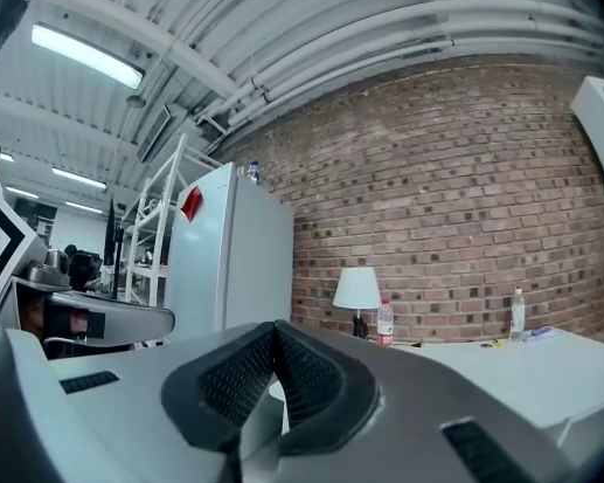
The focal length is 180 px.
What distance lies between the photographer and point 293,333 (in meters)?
0.094

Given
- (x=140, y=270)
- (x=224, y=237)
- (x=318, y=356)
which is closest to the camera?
(x=318, y=356)

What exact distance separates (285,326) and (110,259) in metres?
2.227

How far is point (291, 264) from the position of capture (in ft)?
3.478

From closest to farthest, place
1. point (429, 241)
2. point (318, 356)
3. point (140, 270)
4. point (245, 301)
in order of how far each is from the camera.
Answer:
point (318, 356) < point (245, 301) < point (429, 241) < point (140, 270)

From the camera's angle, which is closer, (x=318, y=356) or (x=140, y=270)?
(x=318, y=356)

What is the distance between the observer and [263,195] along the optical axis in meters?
0.853

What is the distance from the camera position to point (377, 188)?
0.957 meters

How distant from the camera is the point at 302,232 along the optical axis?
3.770 ft

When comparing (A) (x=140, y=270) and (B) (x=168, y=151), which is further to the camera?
(B) (x=168, y=151)

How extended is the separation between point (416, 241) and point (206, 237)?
973 mm

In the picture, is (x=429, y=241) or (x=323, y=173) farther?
(x=323, y=173)

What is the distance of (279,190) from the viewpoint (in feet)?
4.276

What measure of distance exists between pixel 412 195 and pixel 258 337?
1025 mm

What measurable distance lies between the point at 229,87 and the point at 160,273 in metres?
1.739

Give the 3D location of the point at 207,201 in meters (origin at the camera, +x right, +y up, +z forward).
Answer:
(-0.410, 0.175, 0.691)

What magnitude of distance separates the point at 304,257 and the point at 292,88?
1.330 m

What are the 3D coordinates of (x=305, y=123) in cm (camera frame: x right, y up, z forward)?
(5.4, 96.9, 129.8)

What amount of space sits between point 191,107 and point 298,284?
2.271 meters

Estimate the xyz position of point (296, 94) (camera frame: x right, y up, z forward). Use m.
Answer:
(-0.009, 1.192, 1.185)

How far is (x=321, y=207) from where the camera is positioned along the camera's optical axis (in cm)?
110.9

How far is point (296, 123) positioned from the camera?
1350 mm

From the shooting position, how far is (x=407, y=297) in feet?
2.638
